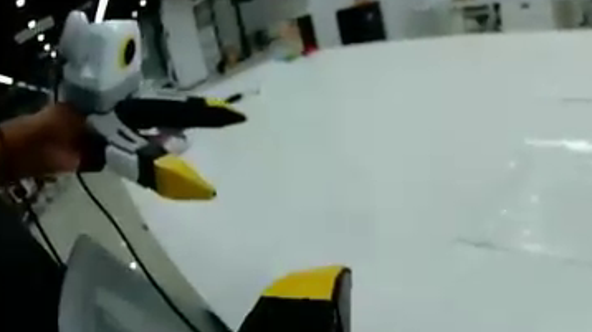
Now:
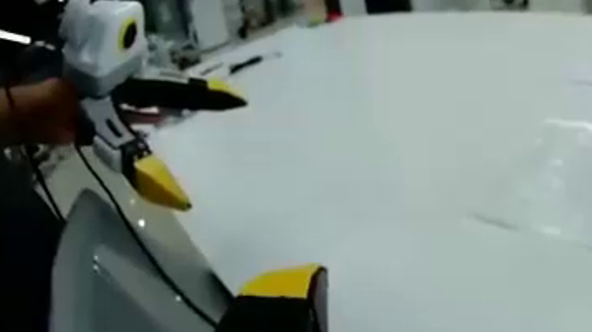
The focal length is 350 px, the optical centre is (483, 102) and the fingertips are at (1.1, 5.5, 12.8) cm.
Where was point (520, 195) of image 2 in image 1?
[502, 216]
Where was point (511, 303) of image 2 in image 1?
[498, 320]
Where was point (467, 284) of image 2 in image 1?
[454, 306]
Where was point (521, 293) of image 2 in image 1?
[507, 309]
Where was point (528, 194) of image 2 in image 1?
[509, 214]
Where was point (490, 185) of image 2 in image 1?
[472, 209]
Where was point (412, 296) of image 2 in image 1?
[403, 320]
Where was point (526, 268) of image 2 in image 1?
[511, 285]
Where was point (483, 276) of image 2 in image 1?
[470, 297]
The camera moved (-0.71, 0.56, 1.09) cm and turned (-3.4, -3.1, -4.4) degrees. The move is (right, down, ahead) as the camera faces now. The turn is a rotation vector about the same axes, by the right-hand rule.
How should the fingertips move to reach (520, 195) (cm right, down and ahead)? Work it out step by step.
Same point in image 1: (502, 216)
Lens distortion: small
Corrected for the turn = (502, 216) rotated by (3.4, 3.1, 4.4) degrees = (513, 196)
Parallax in x = 513 - 520 = -7 px, too small to triangulate
Depth by eye ≈ 35.1 cm
Right of the camera ≈ 3.8 cm
Down from the camera ≈ 9.6 cm
Offset = (right, down, depth) - fingertips = (3.8, 9.6, 35.1) - (1.1, 5.5, 12.8) = (2.7, 4.1, 22.3) cm
If I closed now, would that point be between the fingertips? no
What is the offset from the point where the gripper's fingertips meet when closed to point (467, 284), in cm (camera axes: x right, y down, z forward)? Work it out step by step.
Same point in image 1: (454, 306)
Lens distortion: too large to triangulate
Depth by eye ≈ 25.4 cm
Right of the camera ≈ -1.3 cm
Down from the camera ≈ 14.6 cm
Offset = (right, down, depth) - fingertips = (-1.3, 14.6, 25.4) - (1.1, 5.5, 12.8) = (-2.4, 9.1, 12.6) cm
If I closed now, would that point be between the fingertips? no
